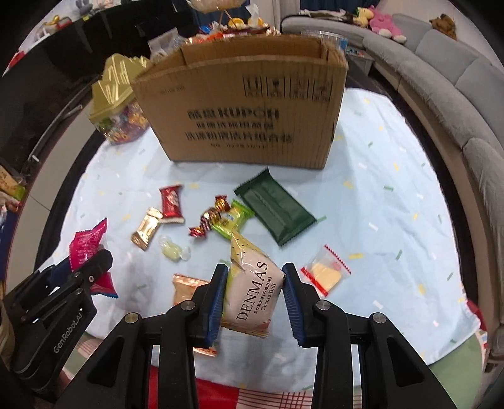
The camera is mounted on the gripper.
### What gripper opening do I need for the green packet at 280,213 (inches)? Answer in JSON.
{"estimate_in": 1.8}

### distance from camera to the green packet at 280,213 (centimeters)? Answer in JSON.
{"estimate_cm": 21.7}

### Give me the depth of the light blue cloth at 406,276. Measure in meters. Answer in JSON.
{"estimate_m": 0.171}

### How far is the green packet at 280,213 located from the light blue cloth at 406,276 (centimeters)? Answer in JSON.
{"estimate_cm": 17.5}

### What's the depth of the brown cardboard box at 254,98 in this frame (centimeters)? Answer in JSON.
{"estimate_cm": 16.3}

